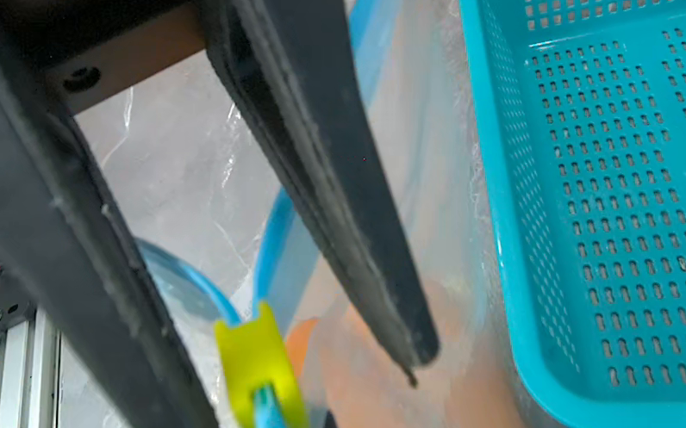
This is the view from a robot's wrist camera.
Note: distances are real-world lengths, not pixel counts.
(1) From point <258, 41>, how far is point <301, 12>?
Solution: 7 millimeters
(2) From point <533, 329>, how far is point <552, 99>?
1: 479 millimeters
2: 119 millimeters
3: 239 millimeters
Solution: 3: 239 millimeters
(3) From point <57, 393>, how far is point <376, 268>?
1: 485 millimeters
2: 1930 millimeters
3: 968 millimeters
Solution: 1: 485 millimeters
(4) the depth at point <533, 329>?
1: 192 millimeters
2: 289 millimeters
Solution: 2: 289 millimeters
